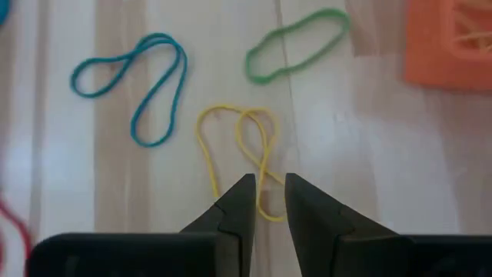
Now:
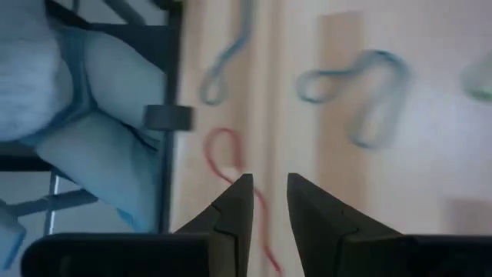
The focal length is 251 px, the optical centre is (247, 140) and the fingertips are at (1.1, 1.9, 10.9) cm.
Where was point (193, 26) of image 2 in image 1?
out of view
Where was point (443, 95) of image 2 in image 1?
[224, 81]
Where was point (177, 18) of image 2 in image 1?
out of view
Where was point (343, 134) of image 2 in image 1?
[123, 132]
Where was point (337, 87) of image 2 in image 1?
[116, 76]
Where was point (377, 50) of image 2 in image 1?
[157, 33]
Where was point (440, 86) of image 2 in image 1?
[221, 71]
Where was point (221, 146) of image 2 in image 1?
out of view
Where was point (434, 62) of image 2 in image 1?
[213, 46]
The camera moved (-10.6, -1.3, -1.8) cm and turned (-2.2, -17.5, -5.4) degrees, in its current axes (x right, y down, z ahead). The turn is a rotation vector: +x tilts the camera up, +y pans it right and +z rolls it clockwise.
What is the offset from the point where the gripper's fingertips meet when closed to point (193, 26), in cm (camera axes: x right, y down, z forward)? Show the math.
In image 1: out of view, so can't triangulate
Estimated depth ≈ 26.8 cm
Right of the camera = (x - centre x) * depth / focal length = (193 - 247) * 26.8 / 251 = -5.8 cm
Down from the camera = (y - centre y) * depth / focal length = (26 - 140) * 26.8 / 251 = -12.2 cm
Offset = (right, down, depth) - fingertips = (-5.8, -12.2, 26.8) - (1.1, 1.9, 10.9) = (-6.9, -14.1, 15.9) cm
If I closed now, would that point be between the fingertips? no
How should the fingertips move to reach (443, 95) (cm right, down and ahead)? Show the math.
In image 1: (224, 81)
Lens distortion: small
With the camera's turn undone = (224, 81) rotated by (2.2, 17.5, 5.4) degrees = (308, 71)
Disparity in x = 308 - 443 = -135 px
Pixels from centre = 308 - 247 = 61 px
Depth = (focal length * move right - pixels from centre * move ahead) / disparity = (251 * (-10.6) - 61 * (-1.8)) / (-135) = (-2660.6 - (-109.8)) / (-135) = -2550.8 / (-135) = 18.9 cm
Right of the camera ≈ 15.0 cm
Down from the camera ≈ -3.4 cm
Offset = (right, down, depth) - fingertips = (15.0, -3.4, 18.9) - (1.1, 1.9, 10.9) = (13.9, -5.3, 8.0) cm
If I closed now, would that point be between the fingertips? no
